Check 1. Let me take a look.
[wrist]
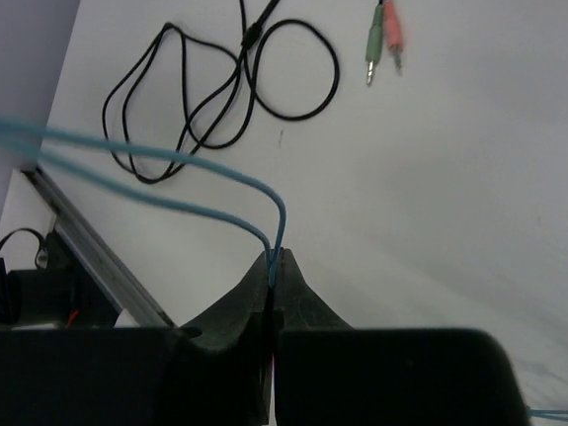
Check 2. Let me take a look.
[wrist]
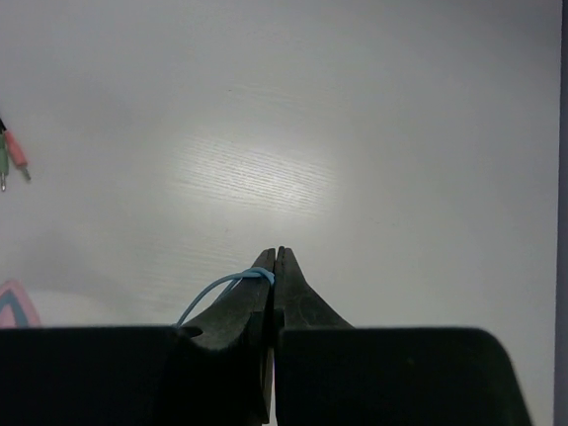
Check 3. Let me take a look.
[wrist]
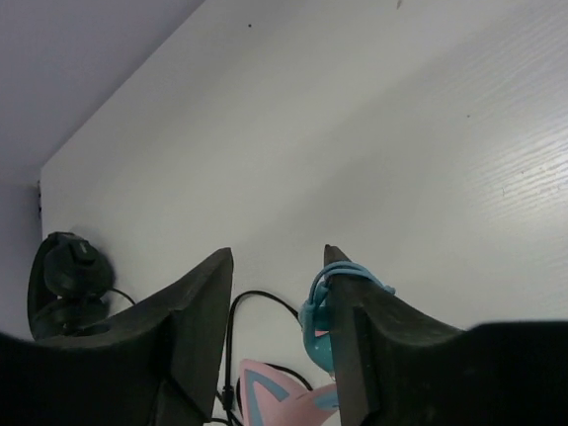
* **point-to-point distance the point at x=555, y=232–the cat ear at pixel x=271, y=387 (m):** 0.190
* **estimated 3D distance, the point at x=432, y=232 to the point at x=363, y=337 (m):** 0.221
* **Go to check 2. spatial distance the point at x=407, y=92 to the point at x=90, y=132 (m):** 0.348
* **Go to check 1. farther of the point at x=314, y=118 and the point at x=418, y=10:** point at x=314, y=118
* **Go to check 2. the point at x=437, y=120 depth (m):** 0.468
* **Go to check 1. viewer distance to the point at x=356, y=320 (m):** 0.232
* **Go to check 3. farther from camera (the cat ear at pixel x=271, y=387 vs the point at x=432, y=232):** point at x=432, y=232
